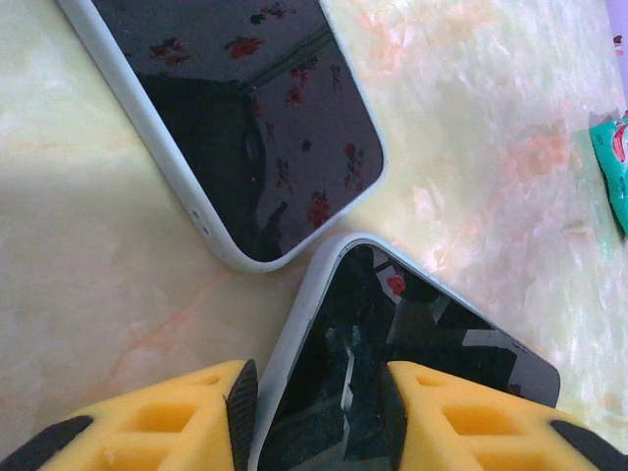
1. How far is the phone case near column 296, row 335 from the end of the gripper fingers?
Close to 0.3 inches.
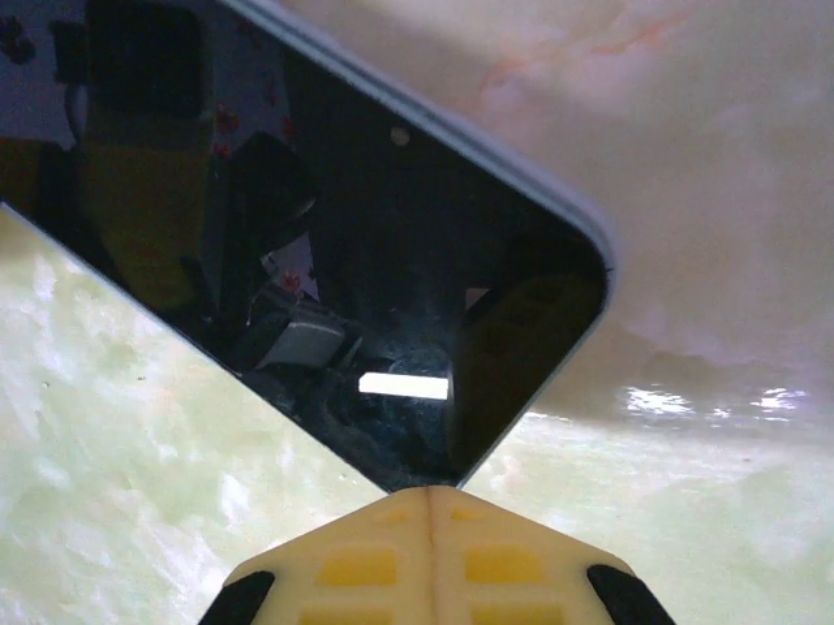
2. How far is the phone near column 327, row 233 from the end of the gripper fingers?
Close to 2.2 inches.
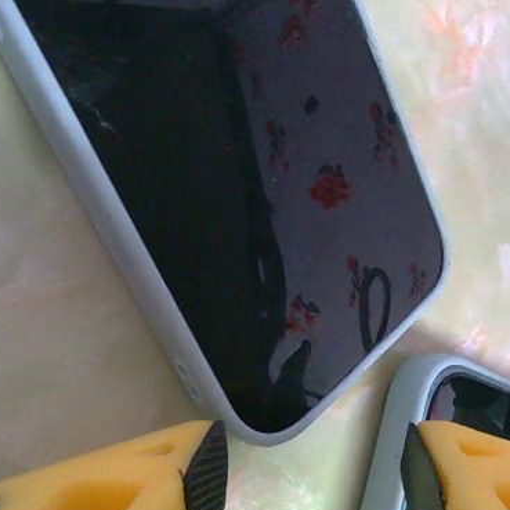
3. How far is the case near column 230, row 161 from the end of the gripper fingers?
Close to 1.9 inches.
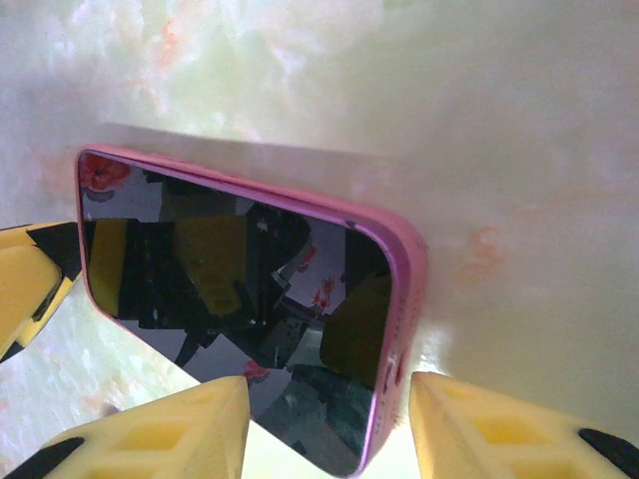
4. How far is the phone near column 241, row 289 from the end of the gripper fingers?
Close to 1.5 inches.
